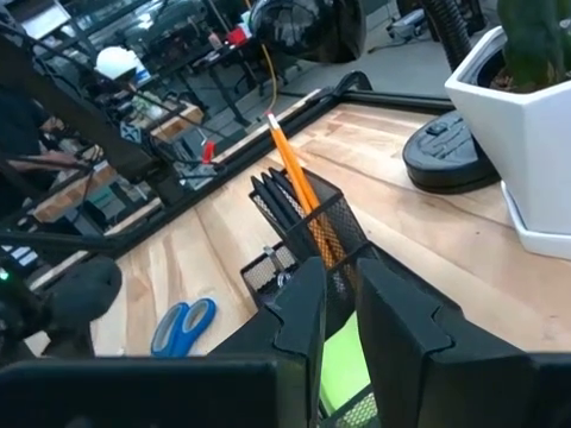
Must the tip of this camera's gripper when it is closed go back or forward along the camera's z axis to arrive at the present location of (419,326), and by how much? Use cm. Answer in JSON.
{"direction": "back", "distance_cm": 4.2}

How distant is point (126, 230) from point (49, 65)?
31.8cm

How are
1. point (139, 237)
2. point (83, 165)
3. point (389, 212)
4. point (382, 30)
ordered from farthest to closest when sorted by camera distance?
point (382, 30)
point (83, 165)
point (139, 237)
point (389, 212)

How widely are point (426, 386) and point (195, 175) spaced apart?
0.701 meters

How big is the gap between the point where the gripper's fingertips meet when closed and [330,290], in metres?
0.201

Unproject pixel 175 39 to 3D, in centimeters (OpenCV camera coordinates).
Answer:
(-111.0, -176.9, 397.7)

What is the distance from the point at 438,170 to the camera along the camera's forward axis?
37.5 cm

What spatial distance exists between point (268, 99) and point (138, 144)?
4.132 m

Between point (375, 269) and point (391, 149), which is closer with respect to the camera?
point (375, 269)

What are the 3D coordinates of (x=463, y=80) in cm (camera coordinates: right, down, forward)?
(12.0, -9.0, 25.1)

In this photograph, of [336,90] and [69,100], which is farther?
[336,90]

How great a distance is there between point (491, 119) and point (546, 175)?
45 mm

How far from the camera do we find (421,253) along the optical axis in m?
0.336

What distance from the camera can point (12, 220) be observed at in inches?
65.00

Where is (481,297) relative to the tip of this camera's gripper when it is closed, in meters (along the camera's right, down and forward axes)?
(0.124, 0.043, 0.162)

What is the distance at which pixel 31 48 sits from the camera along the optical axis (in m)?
0.485

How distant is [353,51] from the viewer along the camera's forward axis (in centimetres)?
39.6

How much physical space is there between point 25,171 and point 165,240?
1.418 m

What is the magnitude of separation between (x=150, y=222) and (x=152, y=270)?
143 millimetres

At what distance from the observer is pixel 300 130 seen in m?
0.761

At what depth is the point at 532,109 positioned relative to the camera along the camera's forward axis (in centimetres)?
18.4

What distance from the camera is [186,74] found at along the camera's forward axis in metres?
4.107

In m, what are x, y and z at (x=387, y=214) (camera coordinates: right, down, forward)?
(0.108, 0.000, 0.406)

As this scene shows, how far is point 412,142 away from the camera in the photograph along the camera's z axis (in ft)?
1.434

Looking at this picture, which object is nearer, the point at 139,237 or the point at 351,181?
the point at 351,181

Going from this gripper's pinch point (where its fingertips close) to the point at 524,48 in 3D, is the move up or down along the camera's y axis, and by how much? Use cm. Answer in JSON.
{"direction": "up", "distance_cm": 11.8}

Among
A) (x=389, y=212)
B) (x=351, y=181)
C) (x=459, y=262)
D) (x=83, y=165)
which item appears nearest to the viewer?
(x=459, y=262)
